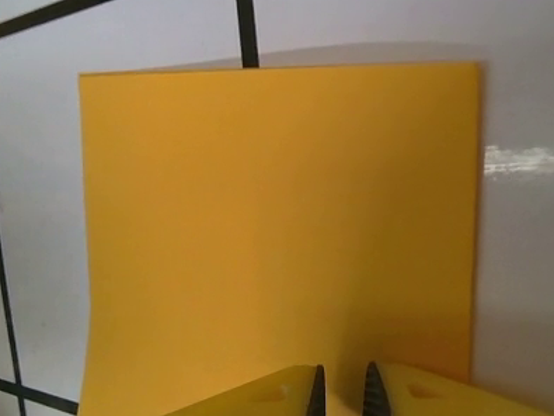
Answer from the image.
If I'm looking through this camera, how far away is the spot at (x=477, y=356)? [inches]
3.2 in.
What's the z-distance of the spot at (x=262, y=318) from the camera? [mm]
108 mm.
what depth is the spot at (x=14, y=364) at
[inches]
6.7 in.
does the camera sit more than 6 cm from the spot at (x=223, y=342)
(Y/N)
Y.
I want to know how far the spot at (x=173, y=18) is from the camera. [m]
0.111 m.
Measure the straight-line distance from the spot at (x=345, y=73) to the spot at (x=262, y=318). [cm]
4.9 cm.
